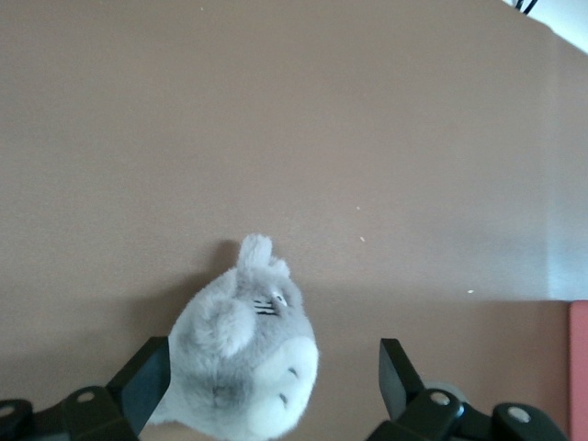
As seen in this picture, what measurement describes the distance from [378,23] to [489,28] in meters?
0.164

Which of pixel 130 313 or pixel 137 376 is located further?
pixel 130 313

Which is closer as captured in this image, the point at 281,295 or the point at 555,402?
the point at 281,295

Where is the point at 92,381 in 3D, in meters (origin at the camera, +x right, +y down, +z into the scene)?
(-0.108, 0.083, 0.186)

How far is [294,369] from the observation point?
158mm

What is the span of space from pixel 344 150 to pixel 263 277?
0.141 meters

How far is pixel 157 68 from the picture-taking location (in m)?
0.220

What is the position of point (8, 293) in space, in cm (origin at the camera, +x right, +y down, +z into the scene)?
(-14.3, 3.4, 17.5)

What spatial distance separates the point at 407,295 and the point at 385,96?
170mm

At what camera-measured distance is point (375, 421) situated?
264 millimetres

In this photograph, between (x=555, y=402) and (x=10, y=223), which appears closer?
(x=10, y=223)

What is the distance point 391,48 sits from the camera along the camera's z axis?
0.317 m

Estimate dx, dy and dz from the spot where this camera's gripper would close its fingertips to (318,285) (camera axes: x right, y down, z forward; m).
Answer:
(0.026, -0.019, 0.090)

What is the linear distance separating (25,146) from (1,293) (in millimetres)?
76

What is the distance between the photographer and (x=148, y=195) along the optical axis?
20.9 centimetres

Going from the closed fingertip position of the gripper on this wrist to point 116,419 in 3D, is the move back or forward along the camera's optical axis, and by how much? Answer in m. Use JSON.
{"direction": "back", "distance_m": 0.071}

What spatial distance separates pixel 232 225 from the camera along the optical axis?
231 mm

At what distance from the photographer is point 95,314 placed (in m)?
0.190

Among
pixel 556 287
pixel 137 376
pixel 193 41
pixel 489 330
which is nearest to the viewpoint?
pixel 137 376

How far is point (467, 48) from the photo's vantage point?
1.205ft

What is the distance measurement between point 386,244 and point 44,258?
22.8 centimetres

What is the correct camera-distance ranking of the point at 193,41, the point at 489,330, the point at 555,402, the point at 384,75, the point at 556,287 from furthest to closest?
the point at 556,287 → the point at 555,402 → the point at 489,330 → the point at 384,75 → the point at 193,41

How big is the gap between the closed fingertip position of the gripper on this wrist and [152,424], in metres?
0.090

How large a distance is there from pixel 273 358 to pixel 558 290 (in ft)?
1.259

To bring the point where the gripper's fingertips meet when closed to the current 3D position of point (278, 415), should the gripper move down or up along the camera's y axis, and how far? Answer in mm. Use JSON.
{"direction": "down", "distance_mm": 21}

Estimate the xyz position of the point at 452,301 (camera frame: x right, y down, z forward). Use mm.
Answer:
(138, 69, 315)

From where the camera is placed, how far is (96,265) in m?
0.193
